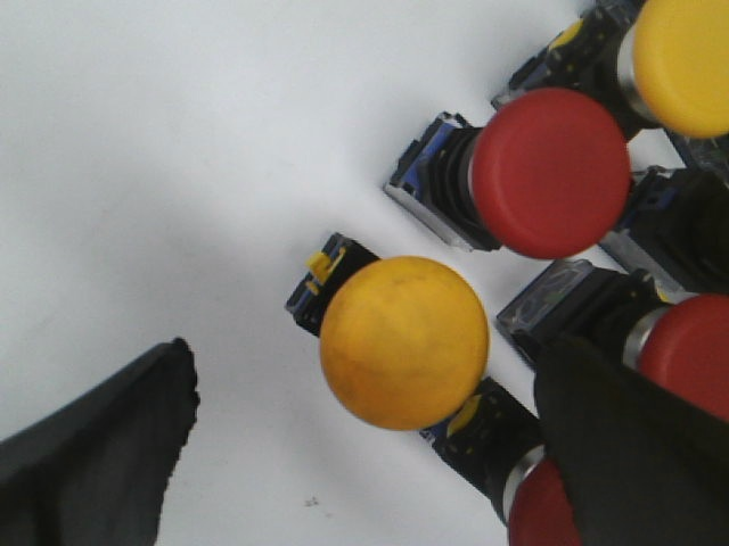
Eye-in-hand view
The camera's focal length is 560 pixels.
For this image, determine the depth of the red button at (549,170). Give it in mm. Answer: approximately 124 mm
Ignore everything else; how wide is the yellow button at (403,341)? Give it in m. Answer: approximately 0.038 m
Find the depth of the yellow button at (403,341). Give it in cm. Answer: approximately 11.9 cm
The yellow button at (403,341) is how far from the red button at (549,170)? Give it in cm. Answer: approximately 5.0 cm
